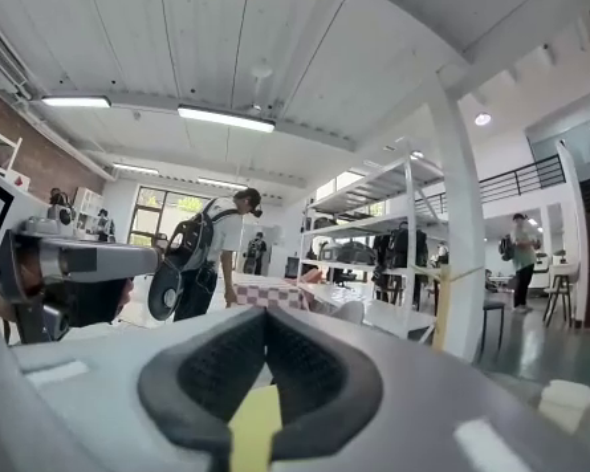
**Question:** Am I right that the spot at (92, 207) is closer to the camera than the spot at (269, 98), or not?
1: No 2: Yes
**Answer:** 1

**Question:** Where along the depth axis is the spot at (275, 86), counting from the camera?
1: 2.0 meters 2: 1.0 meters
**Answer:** 1

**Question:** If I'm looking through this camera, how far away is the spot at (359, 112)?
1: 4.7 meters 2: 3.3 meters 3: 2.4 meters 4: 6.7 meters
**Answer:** 3

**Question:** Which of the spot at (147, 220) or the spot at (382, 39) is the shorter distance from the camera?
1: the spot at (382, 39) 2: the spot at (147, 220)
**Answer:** 1

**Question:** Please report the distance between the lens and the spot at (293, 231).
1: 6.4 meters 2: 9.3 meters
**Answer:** 1

